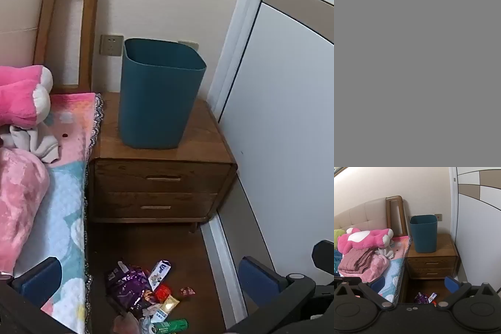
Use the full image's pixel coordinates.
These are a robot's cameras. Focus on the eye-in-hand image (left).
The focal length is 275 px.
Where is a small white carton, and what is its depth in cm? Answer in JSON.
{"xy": [159, 272], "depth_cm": 98.8}
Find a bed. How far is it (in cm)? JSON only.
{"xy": [65, 199], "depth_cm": 65.3}
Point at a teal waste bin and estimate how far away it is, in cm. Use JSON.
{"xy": [159, 96], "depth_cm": 68.0}
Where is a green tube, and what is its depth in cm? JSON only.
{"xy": [168, 328], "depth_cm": 89.4}
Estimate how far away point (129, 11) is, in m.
0.800
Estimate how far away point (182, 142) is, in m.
0.888
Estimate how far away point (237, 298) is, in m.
0.974
